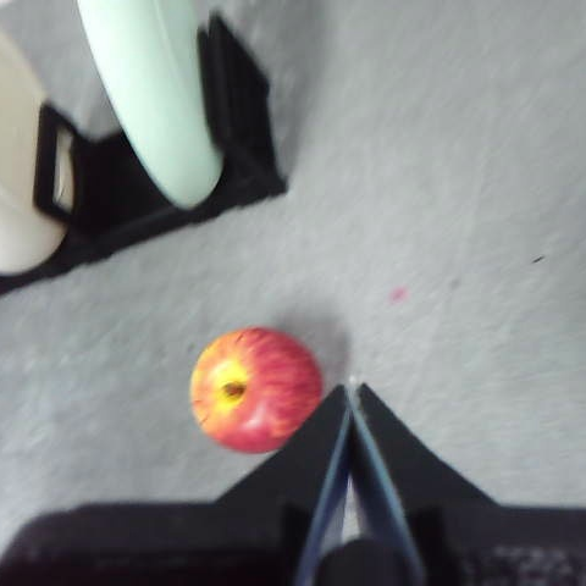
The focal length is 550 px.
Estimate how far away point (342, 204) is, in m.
0.40
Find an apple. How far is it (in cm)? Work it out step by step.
Location: (255, 385)
Opposite edges: (208, 434), (295, 341)
Size in the image = √((295 - 208)² + (434 - 341)²) = 127 px
True size ≈ 7.0 cm
Distance = focal length · true size / size in the image = 550 · 7.0 / 127 = 30.3 cm
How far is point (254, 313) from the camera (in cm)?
39.5
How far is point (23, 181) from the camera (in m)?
0.40
